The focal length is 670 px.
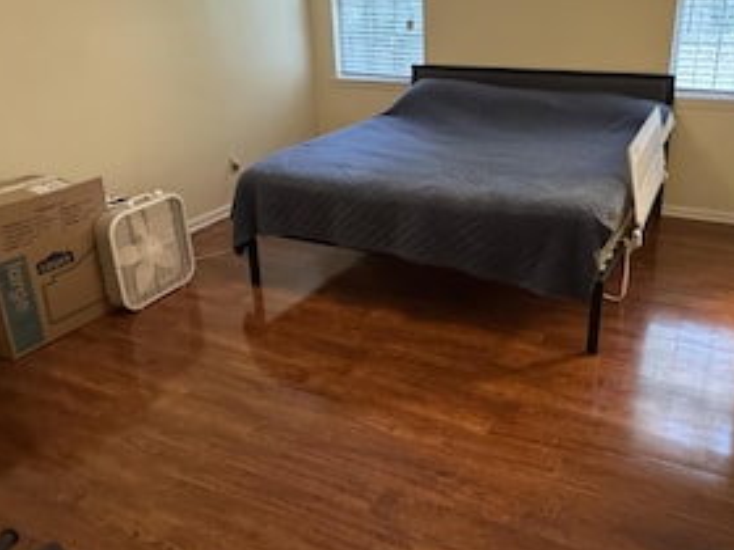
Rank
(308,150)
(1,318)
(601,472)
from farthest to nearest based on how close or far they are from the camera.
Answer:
(308,150)
(1,318)
(601,472)

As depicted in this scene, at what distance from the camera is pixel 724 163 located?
399 cm

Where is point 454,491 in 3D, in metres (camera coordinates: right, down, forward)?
(0.29, 0.67, 2.09)

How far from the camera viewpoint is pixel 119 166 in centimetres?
386

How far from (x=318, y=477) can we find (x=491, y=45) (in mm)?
3363

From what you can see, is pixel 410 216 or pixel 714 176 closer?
pixel 410 216

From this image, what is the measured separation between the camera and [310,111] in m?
5.33

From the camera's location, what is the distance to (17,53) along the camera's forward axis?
326 cm

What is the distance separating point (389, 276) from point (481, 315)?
0.64m

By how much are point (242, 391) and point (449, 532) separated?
106 centimetres

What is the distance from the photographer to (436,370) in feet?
8.91

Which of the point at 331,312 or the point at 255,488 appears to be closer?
the point at 255,488

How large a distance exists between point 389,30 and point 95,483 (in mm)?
3767

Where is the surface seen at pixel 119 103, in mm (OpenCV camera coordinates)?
(-1319, -946, 3772)

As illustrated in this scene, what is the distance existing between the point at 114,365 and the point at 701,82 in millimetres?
3661

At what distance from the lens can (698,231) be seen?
3.98 m

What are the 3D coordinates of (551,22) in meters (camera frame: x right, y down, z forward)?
(1.24, -1.67, 4.23)

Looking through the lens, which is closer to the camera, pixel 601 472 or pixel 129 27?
pixel 601 472

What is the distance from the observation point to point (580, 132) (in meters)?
3.71

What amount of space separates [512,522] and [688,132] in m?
3.11

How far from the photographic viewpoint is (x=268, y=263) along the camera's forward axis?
3809 mm

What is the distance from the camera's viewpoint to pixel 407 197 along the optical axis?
2.94m

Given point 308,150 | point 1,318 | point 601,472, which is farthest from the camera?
point 308,150
